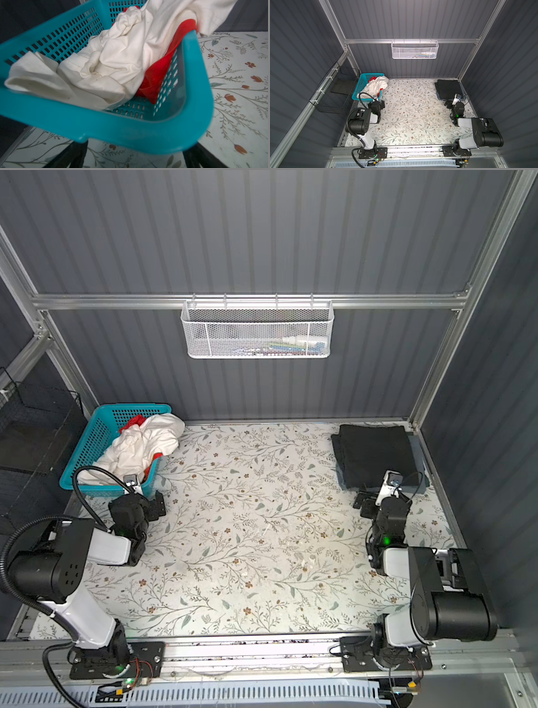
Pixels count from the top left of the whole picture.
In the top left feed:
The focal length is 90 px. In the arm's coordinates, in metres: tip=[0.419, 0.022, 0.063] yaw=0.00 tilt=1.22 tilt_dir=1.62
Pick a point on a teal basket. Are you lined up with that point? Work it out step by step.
Teal basket: pixel (101, 127)
Going straight down, the gripper lands at: (133, 138)
Gap right in the picture ≈ -0.010 m
Gap up in the picture ≈ -0.009 m (as if seen from straight overhead; perspective puts the point's pixel above the landing spot)
Picture right, in the arm's axes = (cos(yaw), sin(yaw)) = (cos(0.00), sin(0.00)) = (1.000, 0.000)
Picture up, in the arm's axes = (-sin(yaw), cos(yaw)) = (0.000, 1.000)
Move = gap right · picture right + gap up · picture up = -0.010 · (1.000, 0.000) + (-0.009) · (0.000, 1.000) = (-0.010, -0.009) m
Goal = tip + move = (0.419, 0.022) + (-0.010, -0.009) = (0.409, 0.013) m
Length of the move = √((-0.010)² + (-0.009)²) = 0.013 m
Lined up (within 0.02 m)? 0.013 < 0.02, so yes
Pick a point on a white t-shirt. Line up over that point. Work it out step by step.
White t-shirt: pixel (115, 58)
Going straight down, the gripper lands at: (133, 138)
Gap right in the picture ≈ -0.031 m
Gap up in the picture ≈ 0.125 m
Picture right, in the arm's axes = (cos(yaw), sin(yaw)) = (cos(0.00), sin(0.00)) = (1.000, 0.000)
Picture up, in the arm's axes = (-sin(yaw), cos(yaw)) = (0.000, 1.000)
Move = gap right · picture right + gap up · picture up = -0.031 · (1.000, 0.000) + 0.125 · (0.000, 1.000) = (-0.031, 0.125) m
Goal = tip + move = (0.419, 0.022) + (-0.031, 0.125) = (0.388, 0.147) m
Length of the move = √((-0.031)² + 0.125²) = 0.129 m
Lined up before the move (within 0.02 m)? 0.129 ≥ 0.02, so no
